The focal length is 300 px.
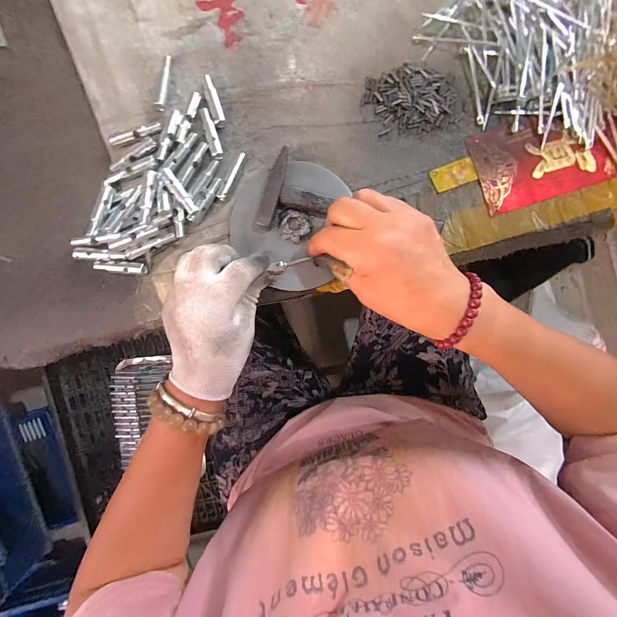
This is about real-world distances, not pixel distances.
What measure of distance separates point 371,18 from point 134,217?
319 millimetres

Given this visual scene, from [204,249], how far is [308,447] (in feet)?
0.924

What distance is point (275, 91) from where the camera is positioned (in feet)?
1.024

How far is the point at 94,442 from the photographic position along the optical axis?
657 mm

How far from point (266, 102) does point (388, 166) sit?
14.4cm

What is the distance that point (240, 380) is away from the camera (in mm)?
474

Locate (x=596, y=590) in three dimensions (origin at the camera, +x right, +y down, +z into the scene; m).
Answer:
(0.168, 0.164, 0.174)

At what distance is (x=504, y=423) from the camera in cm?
74.4

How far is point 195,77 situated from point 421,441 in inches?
17.32

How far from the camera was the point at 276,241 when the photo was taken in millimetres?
299

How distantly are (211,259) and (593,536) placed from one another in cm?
33.5

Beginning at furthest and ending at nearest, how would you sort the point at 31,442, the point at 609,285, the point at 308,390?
the point at 609,285 > the point at 31,442 > the point at 308,390

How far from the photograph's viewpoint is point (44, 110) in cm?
31.1

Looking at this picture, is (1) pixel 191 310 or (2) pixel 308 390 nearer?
(1) pixel 191 310

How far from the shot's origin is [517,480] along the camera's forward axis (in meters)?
0.258

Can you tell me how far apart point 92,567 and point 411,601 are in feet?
0.911

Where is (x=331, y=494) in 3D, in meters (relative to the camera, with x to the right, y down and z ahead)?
(0.020, 0.167, 0.269)

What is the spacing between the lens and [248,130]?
310mm

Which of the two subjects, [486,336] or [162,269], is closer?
[486,336]

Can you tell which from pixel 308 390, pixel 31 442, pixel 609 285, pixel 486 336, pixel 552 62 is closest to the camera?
pixel 486 336

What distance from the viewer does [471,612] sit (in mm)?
183

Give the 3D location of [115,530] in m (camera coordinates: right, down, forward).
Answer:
(-0.180, 0.207, 0.279)

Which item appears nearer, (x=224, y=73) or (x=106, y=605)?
(x=106, y=605)
